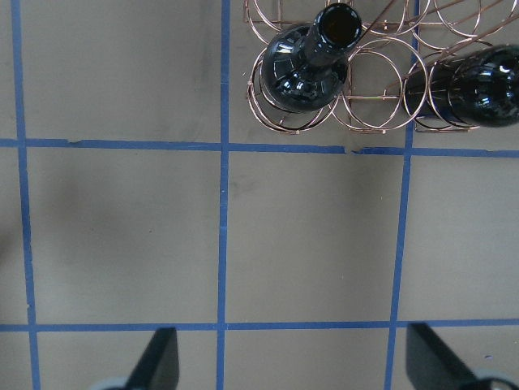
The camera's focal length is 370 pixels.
Input: How far does the bottle seen at column 305, row 61 sit to either side of the jaws?
Output: right by 1.9 cm
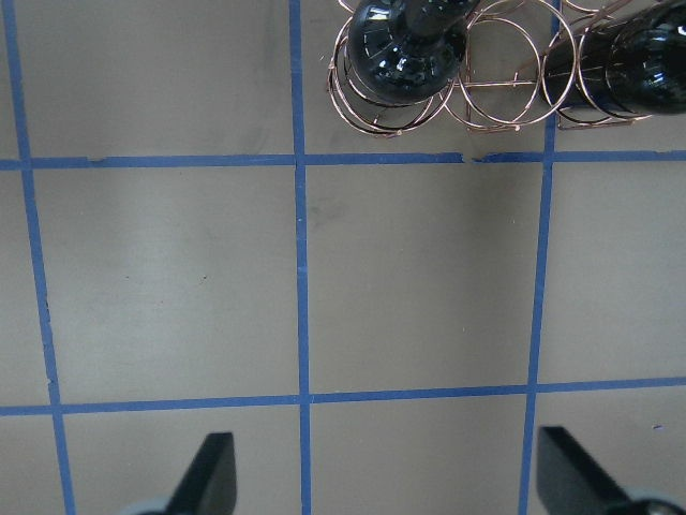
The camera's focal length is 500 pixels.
Input: How far does the bottle seen at column 405, row 43 sit to either side of the jaws?
Output: right by 2.0 cm
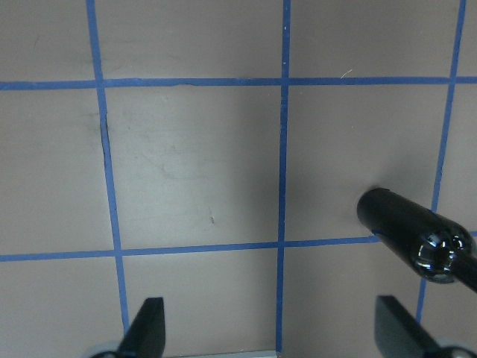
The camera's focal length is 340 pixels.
Input: How far does the bottle sit to either side of the jaws?
Output: right by 19.0 cm
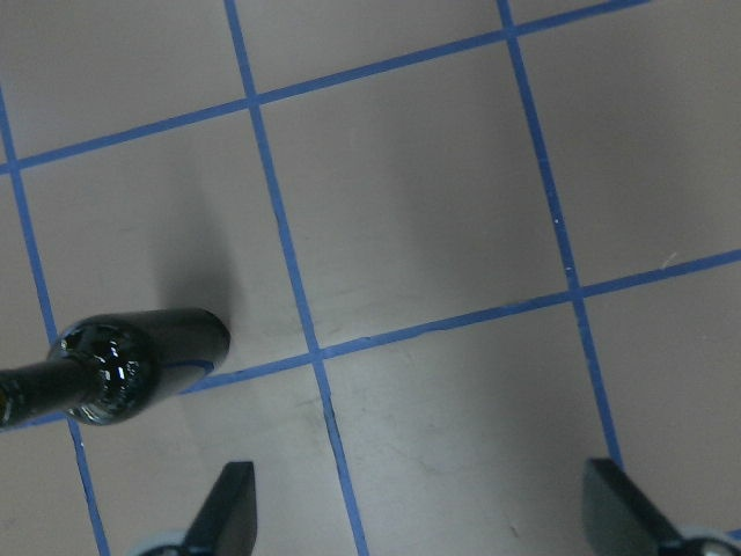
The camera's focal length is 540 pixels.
Input: How far does the bottle seen at column 114, row 364 sit to either side of the jaws?
Output: left by 17.3 cm
